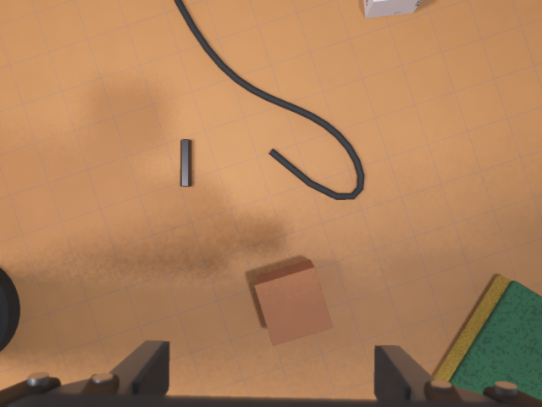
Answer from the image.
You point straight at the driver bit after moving 7.0 centimetres to the left and 8.4 centimetres up.
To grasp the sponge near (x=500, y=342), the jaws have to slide right.
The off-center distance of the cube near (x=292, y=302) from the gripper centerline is 1.4 centimetres to the right.
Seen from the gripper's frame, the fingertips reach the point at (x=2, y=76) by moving 22.2 centimetres to the left, 15.5 centimetres up and 23.3 centimetres forward.
